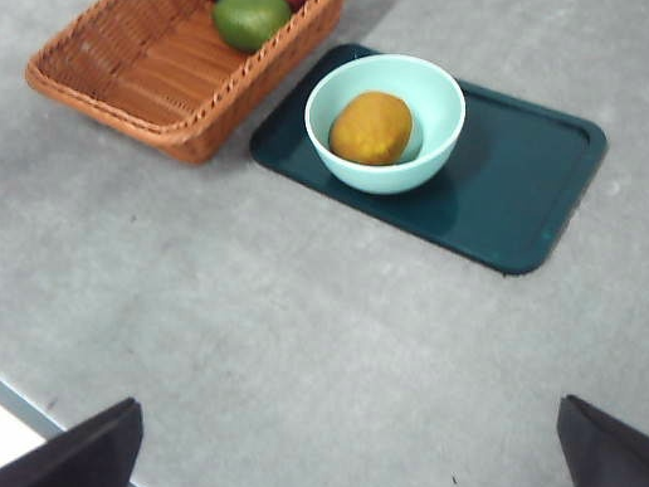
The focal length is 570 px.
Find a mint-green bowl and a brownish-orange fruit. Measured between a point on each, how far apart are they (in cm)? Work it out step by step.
Mint-green bowl: pixel (434, 98), depth ≈ 45.3 cm
Brownish-orange fruit: pixel (371, 128), depth ≈ 43.2 cm
Gap across the image ≈ 5.9 cm
Depth gap = 45.3 − 43.2 = 2.1 cm
Total distance = √(gap across the image² + depth gap²) = √(5.9² + 2.1²) = 6.3 cm
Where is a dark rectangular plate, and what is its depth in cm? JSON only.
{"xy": [516, 181], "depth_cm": 45.0}
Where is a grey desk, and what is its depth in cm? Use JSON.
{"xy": [316, 358], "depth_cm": 39.1}
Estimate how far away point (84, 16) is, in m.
0.509
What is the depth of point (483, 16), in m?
0.560
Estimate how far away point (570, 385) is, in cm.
36.5
